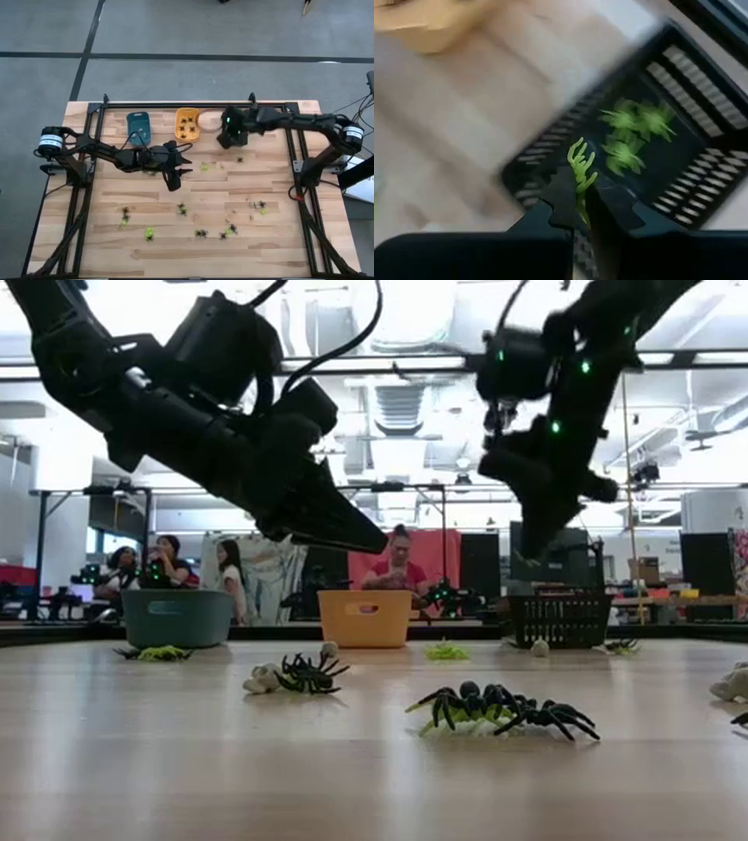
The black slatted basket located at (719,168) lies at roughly 18.1 centimeters from the camera.
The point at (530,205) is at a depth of 15.7 centimeters.
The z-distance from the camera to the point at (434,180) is 19.7 centimeters.
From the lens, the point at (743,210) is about 21.1 centimeters away.
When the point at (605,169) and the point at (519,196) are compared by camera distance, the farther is the point at (605,169).
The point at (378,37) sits 20.3 centimeters from the camera.
